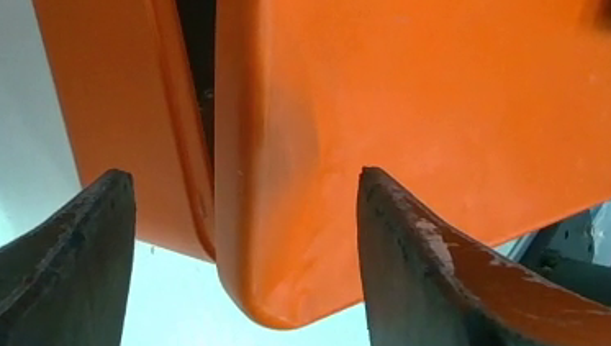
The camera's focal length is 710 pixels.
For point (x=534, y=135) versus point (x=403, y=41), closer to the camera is point (x=403, y=41).
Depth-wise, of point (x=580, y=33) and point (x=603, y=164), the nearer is point (x=580, y=33).
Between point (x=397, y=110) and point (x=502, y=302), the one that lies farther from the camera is point (x=397, y=110).
